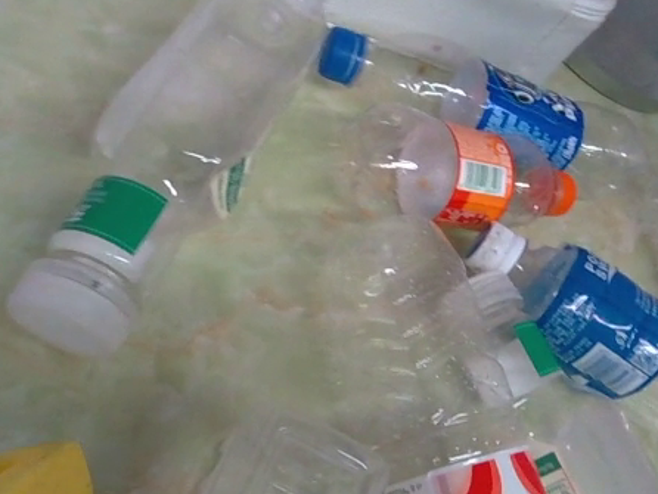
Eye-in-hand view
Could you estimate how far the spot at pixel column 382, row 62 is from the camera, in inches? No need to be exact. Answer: around 14 in
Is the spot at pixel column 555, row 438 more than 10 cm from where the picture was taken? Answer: yes
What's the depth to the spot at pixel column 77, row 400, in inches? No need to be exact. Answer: around 9 in
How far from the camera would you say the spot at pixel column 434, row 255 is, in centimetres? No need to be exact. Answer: around 26 cm
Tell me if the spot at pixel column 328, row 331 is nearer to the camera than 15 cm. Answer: no
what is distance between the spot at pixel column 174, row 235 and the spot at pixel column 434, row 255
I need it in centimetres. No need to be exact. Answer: around 11 cm
